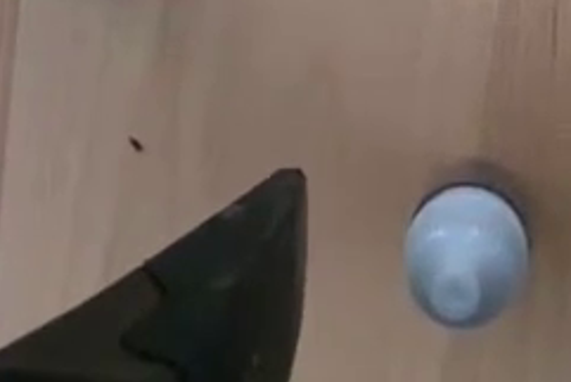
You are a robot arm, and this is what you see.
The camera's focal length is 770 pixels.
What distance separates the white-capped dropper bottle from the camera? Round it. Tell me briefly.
About 10 centimeters.
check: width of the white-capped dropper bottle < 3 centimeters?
yep
